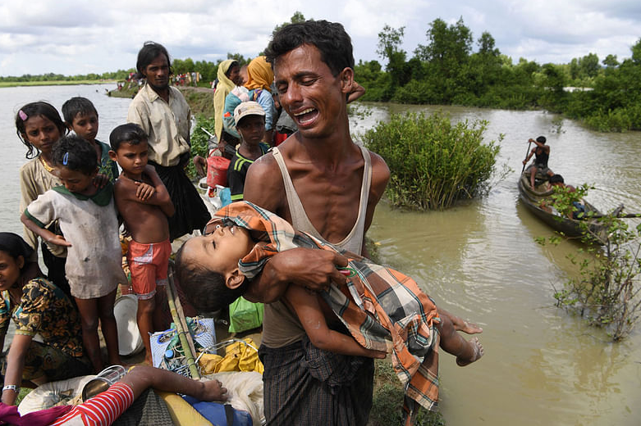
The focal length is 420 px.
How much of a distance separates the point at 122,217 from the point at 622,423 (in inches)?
188

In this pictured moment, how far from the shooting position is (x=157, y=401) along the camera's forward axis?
170 cm

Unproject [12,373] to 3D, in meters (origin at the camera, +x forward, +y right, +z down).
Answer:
(2.43, -1.80, 0.94)

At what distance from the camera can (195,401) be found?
2014 mm

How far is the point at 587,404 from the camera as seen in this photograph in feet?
13.6

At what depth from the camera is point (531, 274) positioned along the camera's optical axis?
6774 mm

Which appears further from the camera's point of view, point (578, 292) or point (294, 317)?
point (578, 292)

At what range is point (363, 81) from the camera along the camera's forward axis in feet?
138

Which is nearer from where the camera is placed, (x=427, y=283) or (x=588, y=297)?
(x=588, y=297)

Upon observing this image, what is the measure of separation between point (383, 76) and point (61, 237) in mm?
41809

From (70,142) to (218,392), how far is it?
1810mm

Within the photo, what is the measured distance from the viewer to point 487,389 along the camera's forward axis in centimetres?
421

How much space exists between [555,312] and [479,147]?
4.21 metres

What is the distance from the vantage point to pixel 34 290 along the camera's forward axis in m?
2.67

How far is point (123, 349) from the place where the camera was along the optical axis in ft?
11.4

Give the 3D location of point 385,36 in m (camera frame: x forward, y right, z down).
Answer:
(38.95, 6.02, -16.45)

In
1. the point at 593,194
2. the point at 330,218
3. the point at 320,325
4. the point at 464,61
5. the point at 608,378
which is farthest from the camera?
the point at 464,61

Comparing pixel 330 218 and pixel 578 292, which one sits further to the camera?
pixel 578 292

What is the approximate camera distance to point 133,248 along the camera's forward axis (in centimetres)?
316

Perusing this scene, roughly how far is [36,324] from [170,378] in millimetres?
1344

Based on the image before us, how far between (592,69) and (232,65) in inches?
2829

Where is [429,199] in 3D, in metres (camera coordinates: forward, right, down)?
(9.09, 2.37, -0.29)

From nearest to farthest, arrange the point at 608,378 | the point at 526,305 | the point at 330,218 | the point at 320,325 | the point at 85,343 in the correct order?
1. the point at 320,325
2. the point at 330,218
3. the point at 85,343
4. the point at 608,378
5. the point at 526,305
